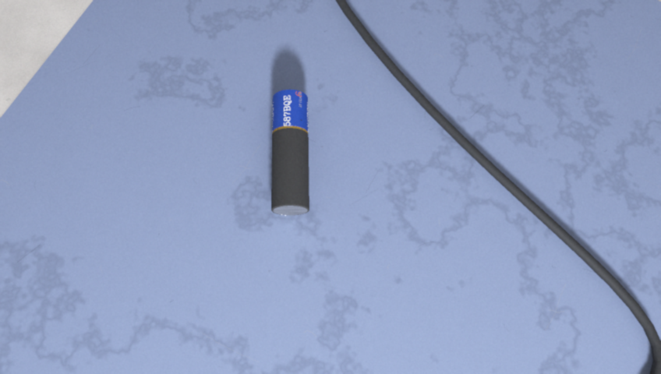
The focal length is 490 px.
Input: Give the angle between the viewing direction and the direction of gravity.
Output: 19°.
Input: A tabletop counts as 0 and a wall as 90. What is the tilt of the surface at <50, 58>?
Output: 4°.
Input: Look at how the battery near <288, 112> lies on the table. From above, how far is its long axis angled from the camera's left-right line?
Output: 88°.
